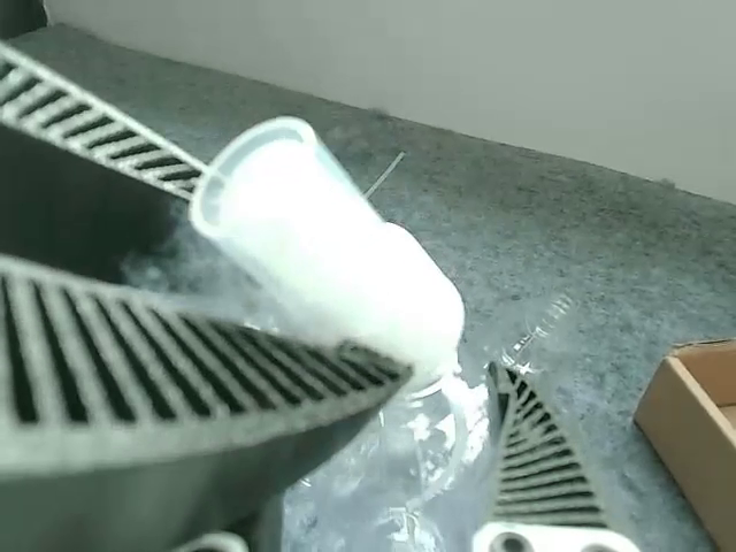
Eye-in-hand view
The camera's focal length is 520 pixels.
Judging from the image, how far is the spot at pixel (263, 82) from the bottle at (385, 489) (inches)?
17.3 inches

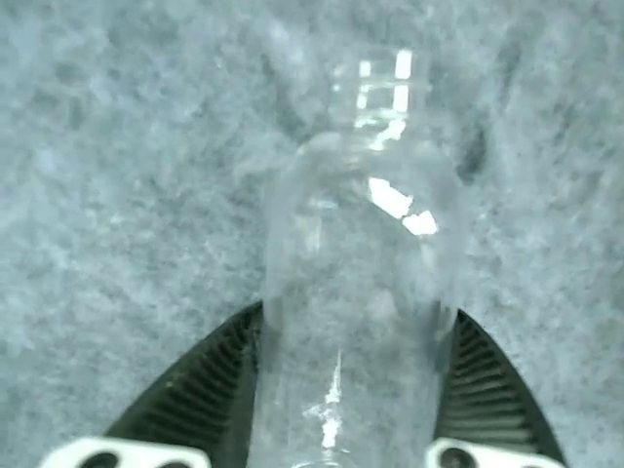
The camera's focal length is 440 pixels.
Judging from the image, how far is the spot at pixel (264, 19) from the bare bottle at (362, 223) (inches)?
2.0 inches

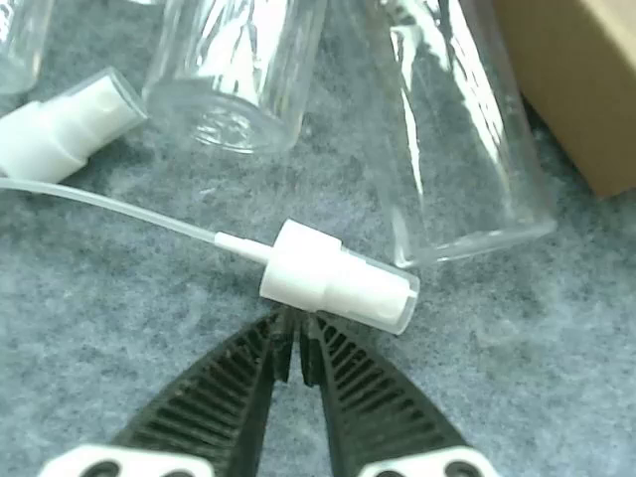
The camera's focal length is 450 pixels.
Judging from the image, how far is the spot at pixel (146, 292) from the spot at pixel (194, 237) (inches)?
0.9 inches

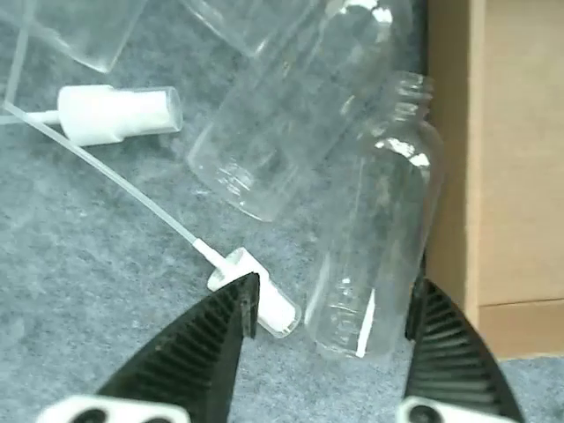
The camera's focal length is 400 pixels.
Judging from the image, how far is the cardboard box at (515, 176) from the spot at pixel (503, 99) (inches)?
1.4 inches

